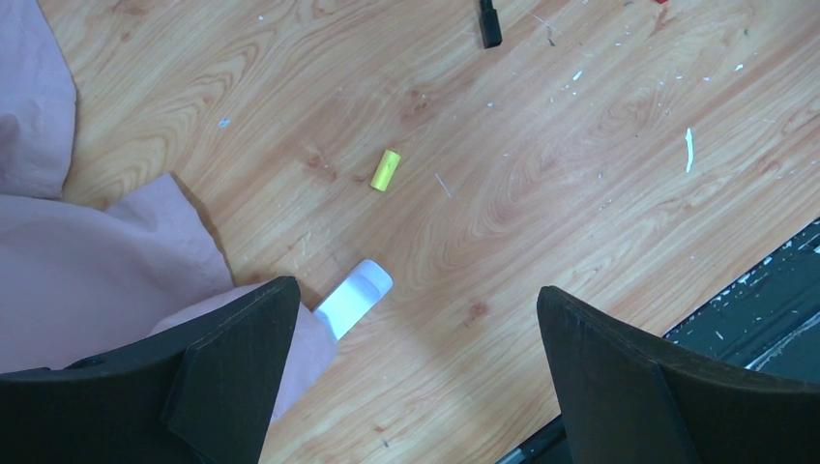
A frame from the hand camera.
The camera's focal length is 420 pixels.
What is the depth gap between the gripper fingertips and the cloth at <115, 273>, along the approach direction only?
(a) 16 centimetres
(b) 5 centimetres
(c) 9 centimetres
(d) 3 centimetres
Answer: c
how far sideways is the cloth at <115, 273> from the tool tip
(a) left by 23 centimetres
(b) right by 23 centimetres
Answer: a
